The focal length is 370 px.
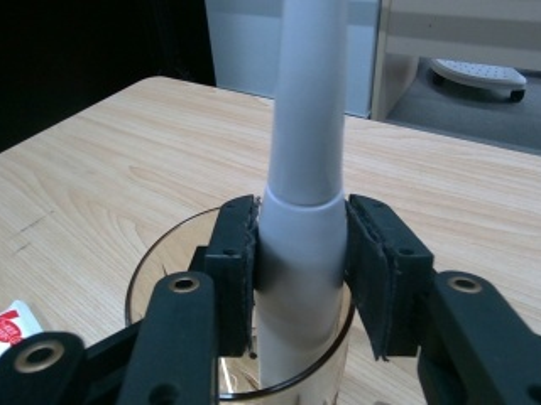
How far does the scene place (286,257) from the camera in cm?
8.7

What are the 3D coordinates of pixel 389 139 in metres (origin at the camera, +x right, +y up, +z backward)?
(0.117, 0.062, -0.361)

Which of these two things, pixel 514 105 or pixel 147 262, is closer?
pixel 147 262

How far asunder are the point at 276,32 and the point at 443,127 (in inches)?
28.80

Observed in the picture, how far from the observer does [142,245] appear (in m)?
0.279

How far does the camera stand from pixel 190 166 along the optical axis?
13.97 inches

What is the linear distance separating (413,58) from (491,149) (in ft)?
4.750

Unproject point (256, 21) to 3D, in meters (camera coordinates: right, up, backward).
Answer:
(-0.054, 0.694, -1.398)

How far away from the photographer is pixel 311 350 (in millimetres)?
98

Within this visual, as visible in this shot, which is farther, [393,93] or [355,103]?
[393,93]

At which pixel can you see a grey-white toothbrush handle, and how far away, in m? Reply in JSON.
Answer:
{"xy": [305, 169], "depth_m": 0.079}

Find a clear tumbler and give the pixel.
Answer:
(158,253)

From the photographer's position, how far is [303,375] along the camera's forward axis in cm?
8.1

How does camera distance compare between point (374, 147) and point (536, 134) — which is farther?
point (536, 134)

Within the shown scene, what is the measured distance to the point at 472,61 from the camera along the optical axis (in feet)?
3.672

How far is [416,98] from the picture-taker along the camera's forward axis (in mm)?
1582

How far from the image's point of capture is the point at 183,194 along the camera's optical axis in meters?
0.321

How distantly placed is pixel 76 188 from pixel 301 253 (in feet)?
1.050

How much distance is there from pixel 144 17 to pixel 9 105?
569 mm
